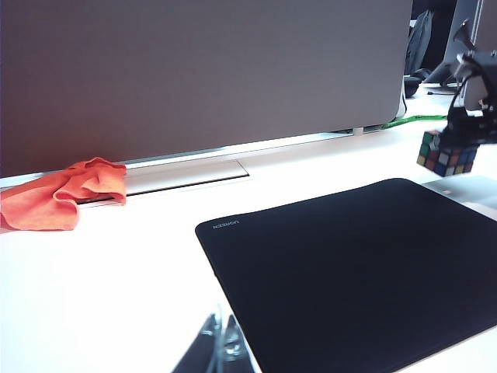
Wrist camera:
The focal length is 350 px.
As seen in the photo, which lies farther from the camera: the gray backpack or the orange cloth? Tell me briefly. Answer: The gray backpack is the farther one.
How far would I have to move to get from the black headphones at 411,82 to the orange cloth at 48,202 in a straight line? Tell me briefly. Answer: About 1112 millimetres, straight-line.
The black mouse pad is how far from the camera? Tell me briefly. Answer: Maybe 367 millimetres.
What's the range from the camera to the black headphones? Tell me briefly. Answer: I'd estimate 1176 millimetres.
